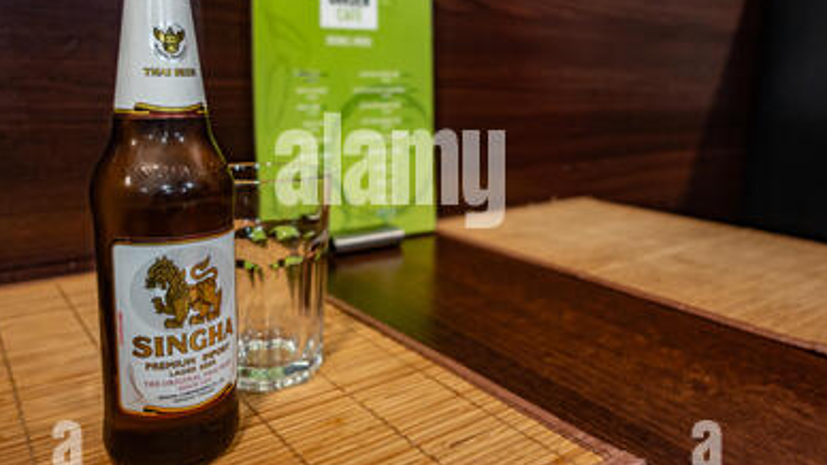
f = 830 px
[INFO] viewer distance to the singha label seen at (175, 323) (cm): 33.2
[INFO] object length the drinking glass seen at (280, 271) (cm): 11.8
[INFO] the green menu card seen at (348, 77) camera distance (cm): 68.4
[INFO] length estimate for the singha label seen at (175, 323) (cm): 6.9
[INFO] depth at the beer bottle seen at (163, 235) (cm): 33.9
